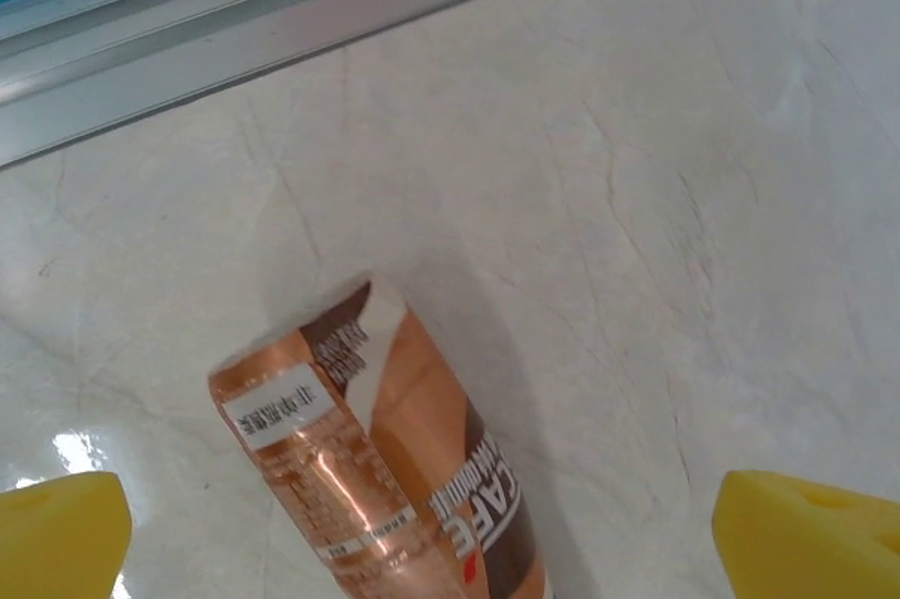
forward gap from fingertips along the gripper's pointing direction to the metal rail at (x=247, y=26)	18.1 centimetres
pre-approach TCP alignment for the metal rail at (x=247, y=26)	left: 6.6 centimetres and up: 6.2 centimetres
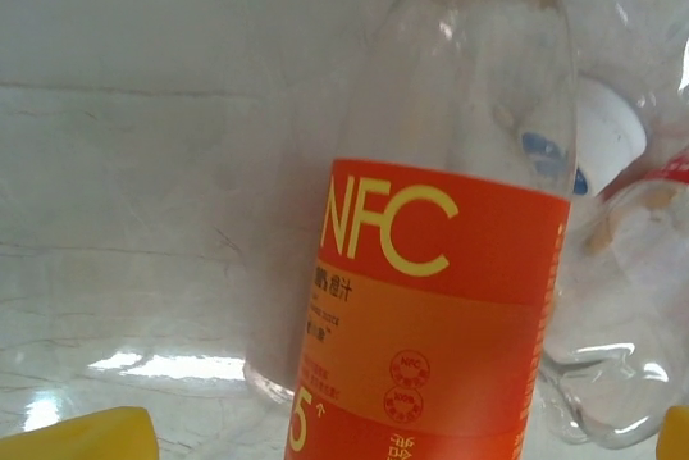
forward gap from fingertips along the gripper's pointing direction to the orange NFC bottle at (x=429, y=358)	1.0 centimetres
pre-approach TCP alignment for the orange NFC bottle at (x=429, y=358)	right: 0.4 centimetres and up: 1.0 centimetres
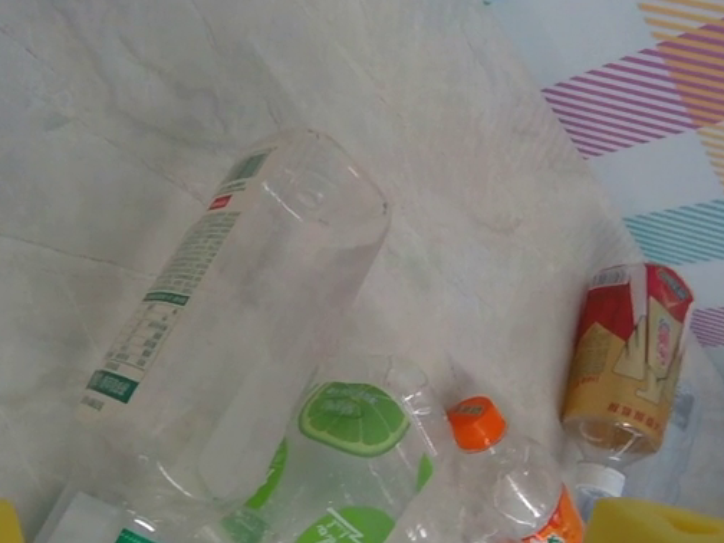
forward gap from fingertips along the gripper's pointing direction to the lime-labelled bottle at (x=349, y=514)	8.8 centimetres
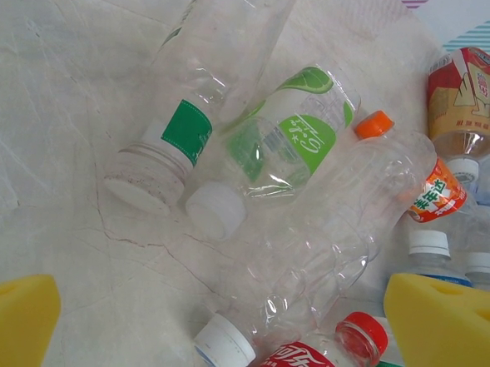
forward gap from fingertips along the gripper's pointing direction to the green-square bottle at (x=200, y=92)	11.2 centimetres
